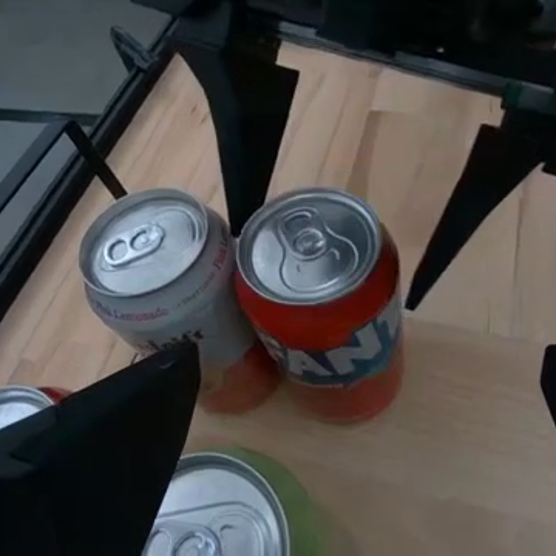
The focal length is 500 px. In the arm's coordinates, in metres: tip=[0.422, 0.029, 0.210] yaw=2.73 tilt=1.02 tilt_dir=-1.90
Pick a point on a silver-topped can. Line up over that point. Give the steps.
Silver-topped can: pixel (158, 246)
Where the gripper would land: (401, 530)
Error right in the picture ≈ -0.083 m
Error up in the picture ≈ 0.080 m
Picture right, in the arm's axes = (cos(yaw), sin(yaw)) = (cos(2.73), sin(2.73)) = (-0.916, 0.400)
Picture up, in the arm's axes = (-sin(yaw), cos(yaw)) = (-0.400, -0.916)
Move = error right × picture right + error up × picture up = -0.083 × (-0.916, 0.400) + 0.080 × (-0.400, -0.916) = (0.044, -0.106) m
Goal = tip + move = (0.422, 0.029) + (0.044, -0.106) = (0.466, -0.077) m
Length of the move = √(0.044² + (-0.106)²) = 0.115 m
Lined up already (within 0.02 m)? 0.115 ≥ 0.02, so no
